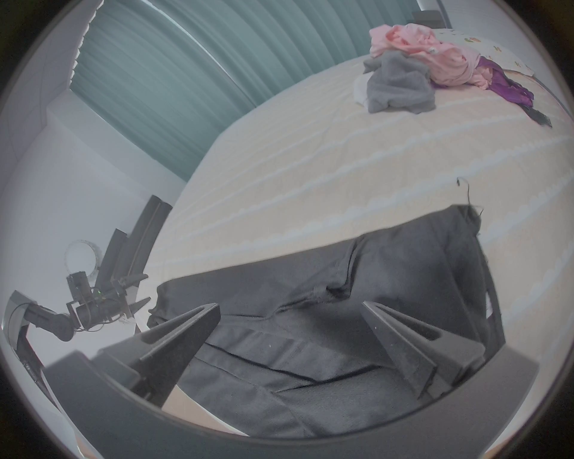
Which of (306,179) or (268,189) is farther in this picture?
(268,189)

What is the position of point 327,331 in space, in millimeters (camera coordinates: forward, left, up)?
(122, -36, -92)

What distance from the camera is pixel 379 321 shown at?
6.7 cm

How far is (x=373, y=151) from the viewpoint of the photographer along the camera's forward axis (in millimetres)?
195

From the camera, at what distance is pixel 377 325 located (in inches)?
2.71

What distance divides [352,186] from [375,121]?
16.2 cm

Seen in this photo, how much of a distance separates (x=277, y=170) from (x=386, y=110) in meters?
0.251

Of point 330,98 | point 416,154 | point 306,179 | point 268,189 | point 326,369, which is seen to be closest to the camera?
point 326,369

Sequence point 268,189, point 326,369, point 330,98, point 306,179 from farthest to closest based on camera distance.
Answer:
point 330,98 → point 268,189 → point 306,179 → point 326,369

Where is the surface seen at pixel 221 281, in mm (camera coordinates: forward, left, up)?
(228, 105, -84)

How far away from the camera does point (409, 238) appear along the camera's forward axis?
0.116 m

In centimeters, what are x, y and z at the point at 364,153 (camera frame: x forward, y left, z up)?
(20.2, -11.5, 11.3)

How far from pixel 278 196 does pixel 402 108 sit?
0.958ft

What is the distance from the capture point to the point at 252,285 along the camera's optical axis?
0.633 ft

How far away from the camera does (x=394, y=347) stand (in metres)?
0.053

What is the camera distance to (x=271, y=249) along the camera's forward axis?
21.3 centimetres

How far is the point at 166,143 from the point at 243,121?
150.6 centimetres

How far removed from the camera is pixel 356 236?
0.496ft

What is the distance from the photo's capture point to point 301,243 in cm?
19.1

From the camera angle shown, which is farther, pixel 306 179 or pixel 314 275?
pixel 306 179

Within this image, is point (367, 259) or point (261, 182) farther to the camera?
point (261, 182)

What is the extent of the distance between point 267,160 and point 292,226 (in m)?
0.219

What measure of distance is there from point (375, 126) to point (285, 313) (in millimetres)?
314
